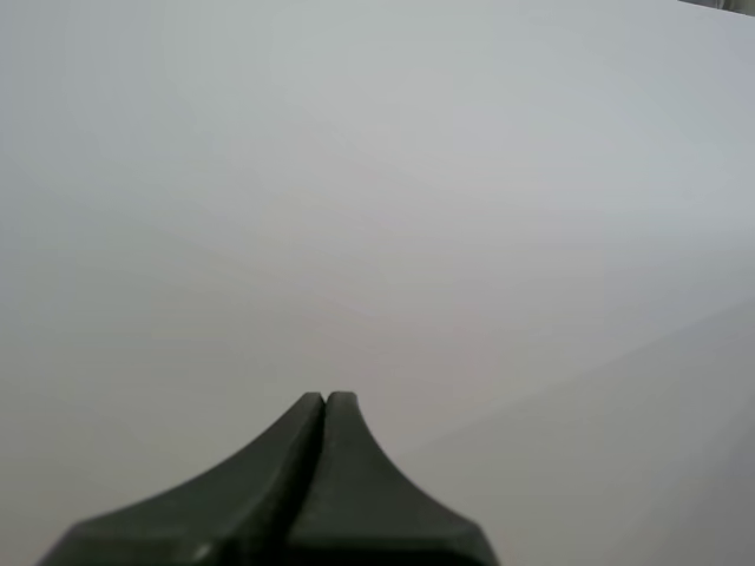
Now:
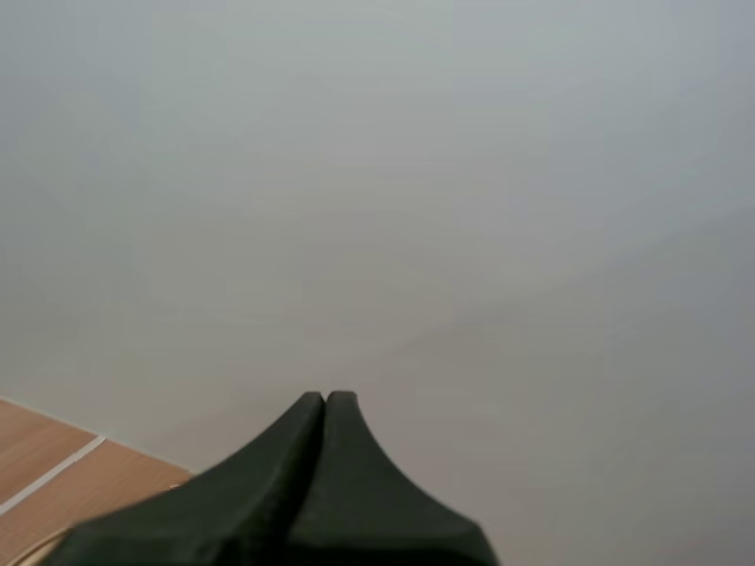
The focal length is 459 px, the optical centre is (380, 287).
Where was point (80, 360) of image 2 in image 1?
out of view
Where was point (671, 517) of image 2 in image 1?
out of view
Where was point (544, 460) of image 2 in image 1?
out of view
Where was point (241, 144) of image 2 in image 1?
[56, 356]
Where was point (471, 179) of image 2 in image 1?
[289, 390]
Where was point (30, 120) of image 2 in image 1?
out of view
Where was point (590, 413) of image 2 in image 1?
out of view
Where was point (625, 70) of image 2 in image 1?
[409, 305]
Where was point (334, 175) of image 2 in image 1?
[158, 386]
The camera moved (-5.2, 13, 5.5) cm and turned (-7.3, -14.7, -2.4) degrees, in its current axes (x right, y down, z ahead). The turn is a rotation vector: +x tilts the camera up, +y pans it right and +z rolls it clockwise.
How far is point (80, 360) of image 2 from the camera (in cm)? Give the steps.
Same point in image 1: out of view, so can't triangulate
Estimated depth ≈ 56.7 cm
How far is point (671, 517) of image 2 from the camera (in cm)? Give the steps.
Same point in image 1: out of view, so can't triangulate
Estimated depth ≈ 41.9 cm
